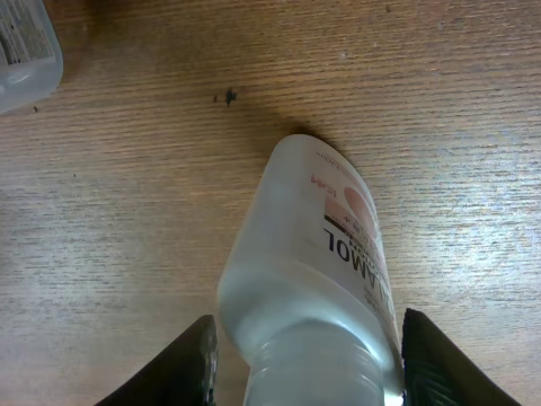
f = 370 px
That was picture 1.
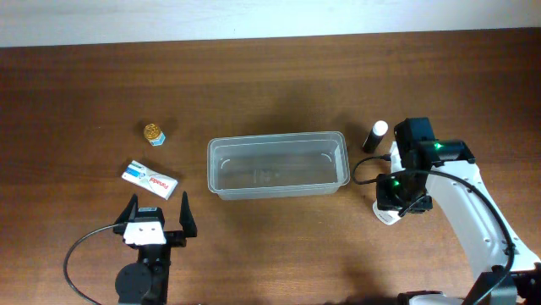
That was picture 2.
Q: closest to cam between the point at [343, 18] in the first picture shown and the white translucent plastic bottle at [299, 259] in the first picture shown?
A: white translucent plastic bottle at [299, 259] in the first picture shown
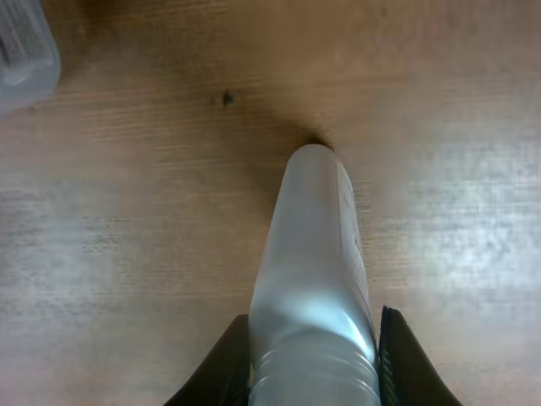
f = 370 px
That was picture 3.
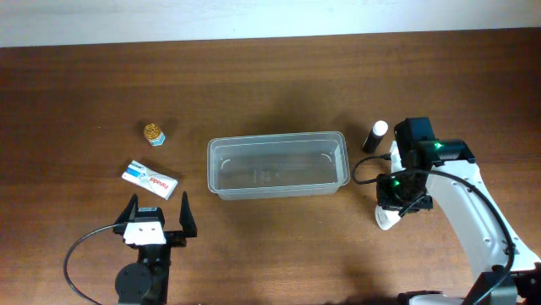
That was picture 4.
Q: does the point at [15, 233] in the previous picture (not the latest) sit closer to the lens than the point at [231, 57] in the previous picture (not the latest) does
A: no
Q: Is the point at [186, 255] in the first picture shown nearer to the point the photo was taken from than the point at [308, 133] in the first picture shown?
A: no
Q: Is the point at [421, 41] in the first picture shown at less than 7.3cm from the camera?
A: no
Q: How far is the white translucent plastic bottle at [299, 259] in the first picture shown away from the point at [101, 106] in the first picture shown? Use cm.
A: 12.4
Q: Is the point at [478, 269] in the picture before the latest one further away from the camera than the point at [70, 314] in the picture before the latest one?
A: no
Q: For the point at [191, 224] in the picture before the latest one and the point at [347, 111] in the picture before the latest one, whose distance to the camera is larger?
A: point at [191, 224] in the picture before the latest one
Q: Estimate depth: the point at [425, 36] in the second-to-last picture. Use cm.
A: 13.7
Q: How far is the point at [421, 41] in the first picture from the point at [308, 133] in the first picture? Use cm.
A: 5.7
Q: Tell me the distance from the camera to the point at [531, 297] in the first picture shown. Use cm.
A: 18.6
